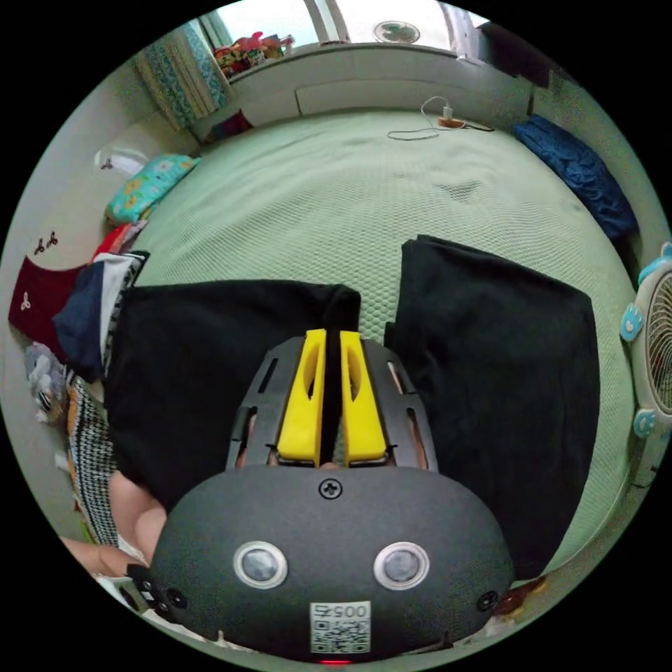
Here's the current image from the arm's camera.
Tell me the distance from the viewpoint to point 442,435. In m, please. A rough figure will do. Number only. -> 0.11
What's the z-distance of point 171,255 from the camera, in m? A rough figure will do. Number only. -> 0.29
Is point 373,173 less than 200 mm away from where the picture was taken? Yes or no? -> no
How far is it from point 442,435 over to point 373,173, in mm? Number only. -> 364
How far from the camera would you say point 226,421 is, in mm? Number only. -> 159
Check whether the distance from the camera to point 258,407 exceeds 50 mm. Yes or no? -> yes
